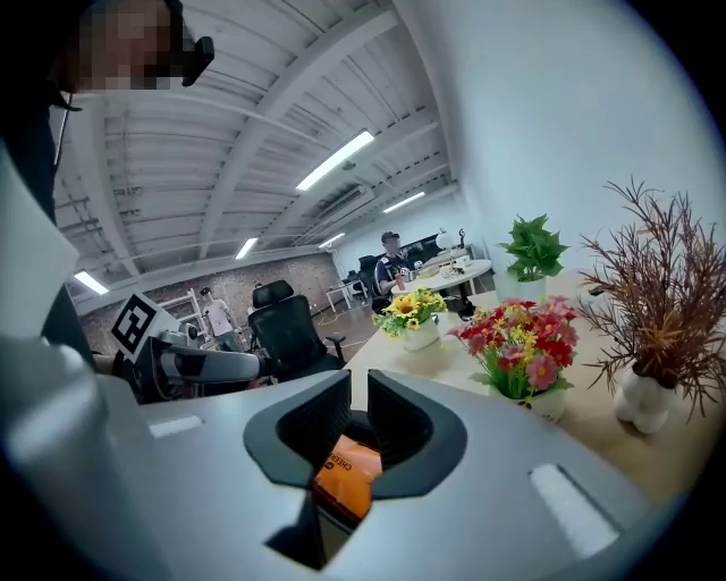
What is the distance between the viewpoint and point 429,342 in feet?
1.634

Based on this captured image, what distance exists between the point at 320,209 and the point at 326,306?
107.56 inches

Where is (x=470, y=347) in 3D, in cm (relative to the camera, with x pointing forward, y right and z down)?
(19.5, 14.0, 8.0)

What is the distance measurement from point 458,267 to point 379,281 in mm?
984

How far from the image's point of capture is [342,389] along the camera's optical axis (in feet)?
0.302

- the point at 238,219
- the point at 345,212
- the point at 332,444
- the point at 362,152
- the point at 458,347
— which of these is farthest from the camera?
the point at 345,212

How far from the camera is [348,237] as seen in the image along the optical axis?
507.9cm

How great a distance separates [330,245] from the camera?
5.112 meters

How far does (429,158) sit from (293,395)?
15.554ft

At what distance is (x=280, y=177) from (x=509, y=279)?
3.323m

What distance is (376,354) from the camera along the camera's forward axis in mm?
567

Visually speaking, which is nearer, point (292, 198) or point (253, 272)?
point (292, 198)

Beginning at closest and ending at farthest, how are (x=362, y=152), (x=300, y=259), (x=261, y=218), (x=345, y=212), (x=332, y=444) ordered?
(x=332, y=444), (x=362, y=152), (x=261, y=218), (x=345, y=212), (x=300, y=259)

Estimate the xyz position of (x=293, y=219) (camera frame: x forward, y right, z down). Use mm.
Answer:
(3566, -1572, -1516)

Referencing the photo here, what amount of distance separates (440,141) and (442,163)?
0.627 meters

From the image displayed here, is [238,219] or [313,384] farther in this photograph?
[238,219]

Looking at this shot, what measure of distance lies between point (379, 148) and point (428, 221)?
275.8 cm

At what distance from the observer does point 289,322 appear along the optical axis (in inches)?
51.57

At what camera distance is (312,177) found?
1929 millimetres

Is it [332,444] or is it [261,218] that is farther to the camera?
[261,218]

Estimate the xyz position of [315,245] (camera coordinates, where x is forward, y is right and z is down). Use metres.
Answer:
(5.084, -1.445, -1.263)

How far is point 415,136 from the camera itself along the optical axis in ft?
6.763

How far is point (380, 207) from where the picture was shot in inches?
187.71
